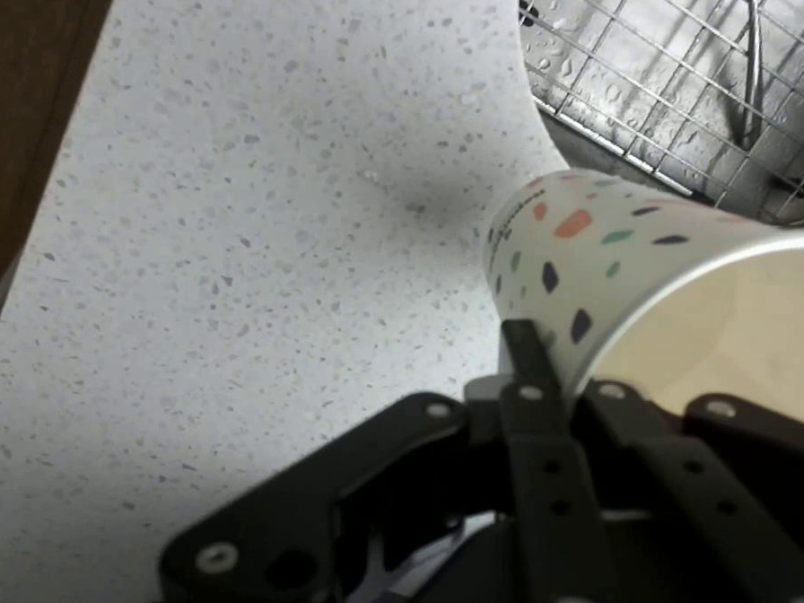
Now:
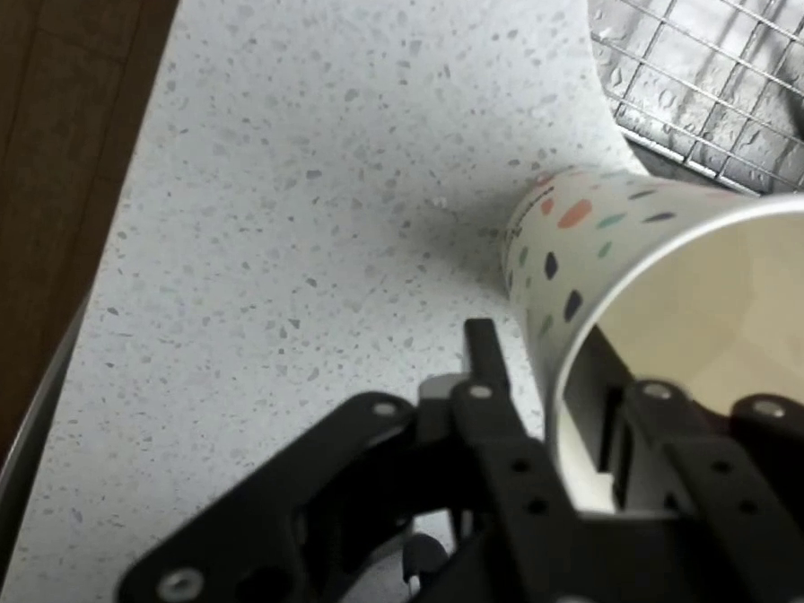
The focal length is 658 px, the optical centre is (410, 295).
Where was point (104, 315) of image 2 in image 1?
[40, 259]
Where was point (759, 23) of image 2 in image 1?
[703, 28]
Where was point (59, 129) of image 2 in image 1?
[13, 68]
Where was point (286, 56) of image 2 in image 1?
[230, 24]
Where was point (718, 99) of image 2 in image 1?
[659, 97]
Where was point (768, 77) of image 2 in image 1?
[707, 81]
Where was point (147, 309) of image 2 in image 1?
[83, 256]
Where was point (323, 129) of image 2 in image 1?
[263, 97]
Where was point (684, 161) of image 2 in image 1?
[623, 155]
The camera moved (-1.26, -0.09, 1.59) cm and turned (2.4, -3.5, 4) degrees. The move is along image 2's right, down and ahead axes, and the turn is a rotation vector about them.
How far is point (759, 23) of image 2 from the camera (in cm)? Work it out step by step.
Same point in image 1: (703, 28)
Lens distortion: small
Without the rotation = (703, 28) rotated by (-2.4, 3.5, -4) degrees = (728, 31)
Shift in x = 728 - 759 = -31 px
Pixels from centre = 728 - 410 = 318 px
Depth = (focal length * move right - pixels from centre * move ahead) / shift = (658 * (-1.26) - 318 * 1.59) / (-31) = (-829.08 - 505.62) / (-31) = -1334.7 / (-31) = 43.1 cm
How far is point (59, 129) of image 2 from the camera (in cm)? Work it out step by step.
Same point in image 1: (13, 68)
Lens distortion: small
Without the rotation = (13, 68) rotated by (-2.4, 3.5, -4) degrees = (57, 131)
Shift in x = 57 - 59 = -2 px, too small to triangulate
Depth ≈ 111.0 cm
